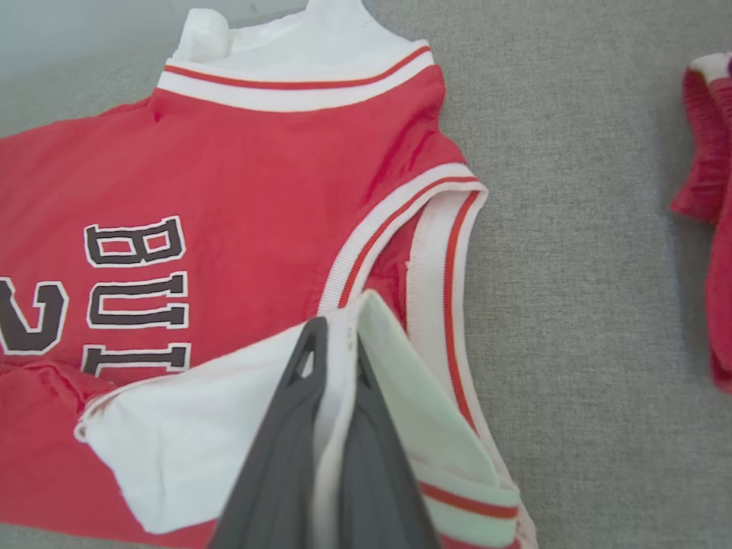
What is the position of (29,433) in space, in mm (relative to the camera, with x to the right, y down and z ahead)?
(-151, 72, 152)

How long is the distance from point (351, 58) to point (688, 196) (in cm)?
15.9

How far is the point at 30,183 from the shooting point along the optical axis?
212 millimetres

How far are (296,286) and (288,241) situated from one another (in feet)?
0.073

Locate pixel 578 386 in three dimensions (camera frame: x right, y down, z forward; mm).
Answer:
(80, 42, 149)

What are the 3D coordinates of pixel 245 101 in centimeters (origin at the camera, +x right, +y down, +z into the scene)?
(-6.4, -9.1, 19.2)

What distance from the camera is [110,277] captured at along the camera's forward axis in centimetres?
17.8

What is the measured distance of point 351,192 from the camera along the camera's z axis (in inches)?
6.64

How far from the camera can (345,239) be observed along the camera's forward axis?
15.4 centimetres

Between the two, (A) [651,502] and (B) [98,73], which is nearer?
(A) [651,502]

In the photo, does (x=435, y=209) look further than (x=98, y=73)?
No

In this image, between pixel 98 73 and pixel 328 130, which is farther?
pixel 98 73

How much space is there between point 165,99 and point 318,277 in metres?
0.140

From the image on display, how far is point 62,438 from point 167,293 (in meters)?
0.077

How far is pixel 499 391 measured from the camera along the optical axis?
15.2 centimetres

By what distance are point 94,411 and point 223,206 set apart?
0.103 m

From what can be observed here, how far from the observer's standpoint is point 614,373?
14.8cm

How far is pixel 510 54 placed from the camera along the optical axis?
187 mm

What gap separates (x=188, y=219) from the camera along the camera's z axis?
0.179 m

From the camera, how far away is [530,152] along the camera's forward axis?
17.2 cm

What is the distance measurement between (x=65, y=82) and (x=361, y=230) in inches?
11.49
